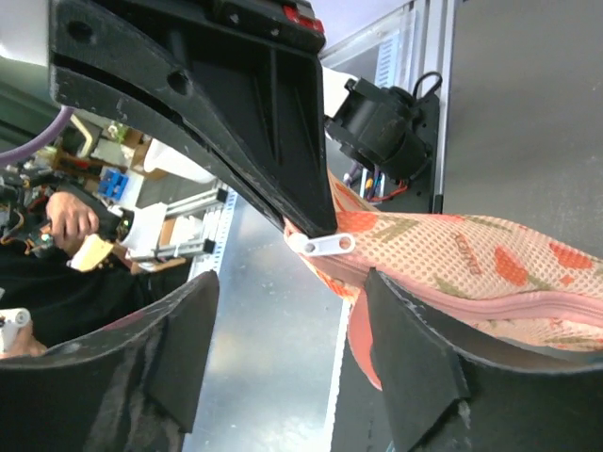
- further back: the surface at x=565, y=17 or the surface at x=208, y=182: The surface at x=208, y=182
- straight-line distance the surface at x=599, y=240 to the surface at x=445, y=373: 13.5 inches
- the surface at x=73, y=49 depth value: 4.6 inches
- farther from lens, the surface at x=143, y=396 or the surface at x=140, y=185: The surface at x=140, y=185
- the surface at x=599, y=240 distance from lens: 12.7 inches
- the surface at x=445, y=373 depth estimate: 2.9 inches
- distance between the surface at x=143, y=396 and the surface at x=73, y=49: 4.3 inches
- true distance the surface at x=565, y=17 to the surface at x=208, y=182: 28.1 inches
